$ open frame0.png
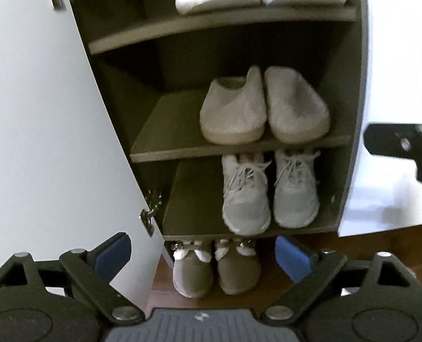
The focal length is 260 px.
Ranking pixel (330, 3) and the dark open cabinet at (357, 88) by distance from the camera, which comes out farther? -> the dark open cabinet at (357, 88)
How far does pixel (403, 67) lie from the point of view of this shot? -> 25.8 centimeters
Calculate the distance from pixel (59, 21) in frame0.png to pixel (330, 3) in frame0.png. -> 33.9 centimeters
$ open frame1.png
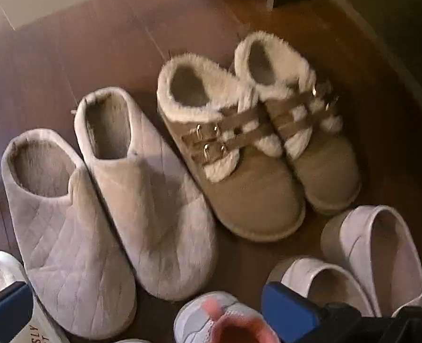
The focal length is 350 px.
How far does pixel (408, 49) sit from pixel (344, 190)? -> 19.4 centimeters
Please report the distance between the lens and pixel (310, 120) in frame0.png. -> 35.2 centimeters
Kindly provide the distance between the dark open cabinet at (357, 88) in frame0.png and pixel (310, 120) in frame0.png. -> 8.5 centimeters
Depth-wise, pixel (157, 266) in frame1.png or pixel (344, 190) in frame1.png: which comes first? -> pixel (157, 266) in frame1.png
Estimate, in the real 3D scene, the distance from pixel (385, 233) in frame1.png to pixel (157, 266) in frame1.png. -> 24.6 centimeters
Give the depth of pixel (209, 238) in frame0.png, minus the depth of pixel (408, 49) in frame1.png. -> 16.4 centimeters
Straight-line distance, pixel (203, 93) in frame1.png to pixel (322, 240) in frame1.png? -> 22.0 centimeters
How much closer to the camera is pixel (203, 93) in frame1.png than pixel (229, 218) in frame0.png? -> 9.3 centimeters
